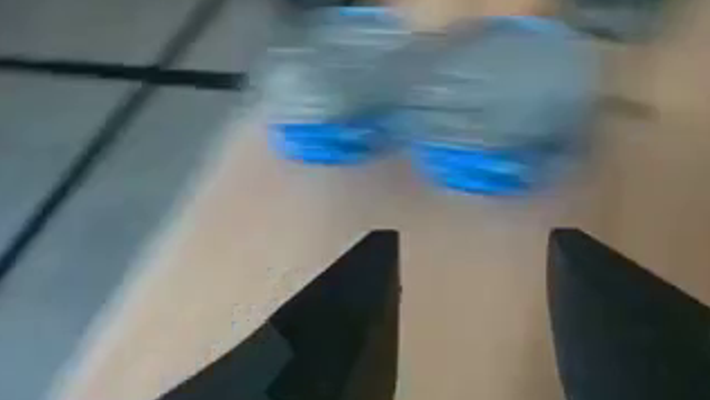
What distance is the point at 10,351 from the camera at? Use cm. 159.5
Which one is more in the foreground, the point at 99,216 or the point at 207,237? point at 207,237
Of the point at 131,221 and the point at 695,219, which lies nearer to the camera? point at 695,219
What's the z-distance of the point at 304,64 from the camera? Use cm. 36.8
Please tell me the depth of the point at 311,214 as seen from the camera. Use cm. 34.7
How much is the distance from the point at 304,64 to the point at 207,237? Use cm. 9.7
